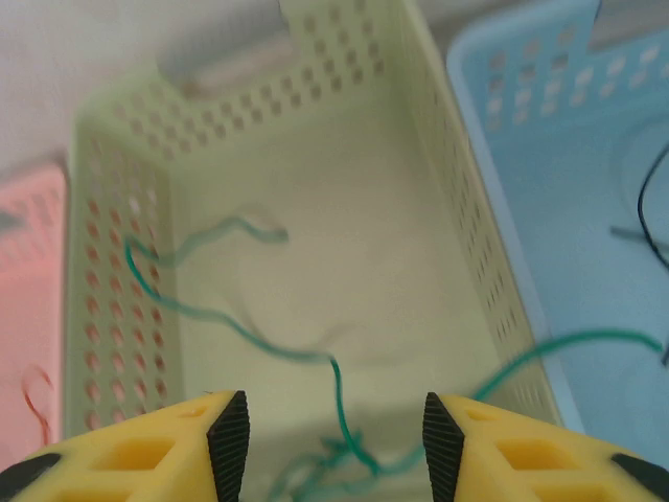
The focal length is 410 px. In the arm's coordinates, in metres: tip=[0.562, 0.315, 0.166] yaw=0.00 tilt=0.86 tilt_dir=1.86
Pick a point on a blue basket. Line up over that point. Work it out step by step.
Blue basket: at (568, 117)
Spot straight below the gripper: (421, 408)
Offset right in the picture ≈ 0.093 m
Offset up in the picture ≈ 0.150 m
Picture right, in the arm's axes = (cos(yaw), sin(yaw)) = (cos(0.00), sin(0.00)) = (1.000, 0.000)
Picture up, in the arm's axes = (-sin(yaw), cos(yaw)) = (0.000, 1.000)
Move = offset right × picture right + offset up × picture up = 0.093 × (1.000, 0.000) + 0.150 × (0.000, 1.000) = (0.093, 0.150) m
New position = tip + move = (0.562, 0.315) + (0.093, 0.150) = (0.655, 0.465) m
Distance to move = √(0.093² + 0.150²) = 0.176 m
Lined up to begin with (within 0.02 m)? 0.176 ≥ 0.02, so no
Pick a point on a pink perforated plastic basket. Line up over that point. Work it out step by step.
Pink perforated plastic basket: at (33, 201)
Spot straight below the gripper: (421, 408)
Offset right in the picture ≈ -0.216 m
Offset up in the picture ≈ 0.119 m
Picture right, in the arm's axes = (cos(yaw), sin(yaw)) = (cos(0.00), sin(0.00)) = (1.000, 0.000)
Picture up, in the arm's axes = (-sin(yaw), cos(yaw)) = (0.000, 1.000)
Move = offset right × picture right + offset up × picture up = -0.216 × (1.000, 0.000) + 0.119 × (0.000, 1.000) = (-0.216, 0.119) m
New position = tip + move = (0.562, 0.315) + (-0.216, 0.119) = (0.346, 0.434) m
Distance to move = √((-0.216)² + 0.119²) = 0.247 m
Lined up to begin with (within 0.02 m)? 0.247 ≥ 0.02, so no
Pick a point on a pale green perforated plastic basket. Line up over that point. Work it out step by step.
Pale green perforated plastic basket: at (342, 145)
Spot straight below the gripper: (421, 408)
Offset right in the picture ≈ -0.039 m
Offset up in the picture ≈ 0.163 m
Picture right, in the arm's axes = (cos(yaw), sin(yaw)) = (cos(0.00), sin(0.00)) = (1.000, 0.000)
Picture up, in the arm's axes = (-sin(yaw), cos(yaw)) = (0.000, 1.000)
Move = offset right × picture right + offset up × picture up = -0.039 × (1.000, 0.000) + 0.163 × (0.000, 1.000) = (-0.039, 0.163) m
New position = tip + move = (0.562, 0.315) + (-0.039, 0.163) = (0.523, 0.478) m
Distance to move = √((-0.039)² + 0.163²) = 0.168 m
Lined up to begin with (within 0.02 m)? 0.168 ≥ 0.02, so no
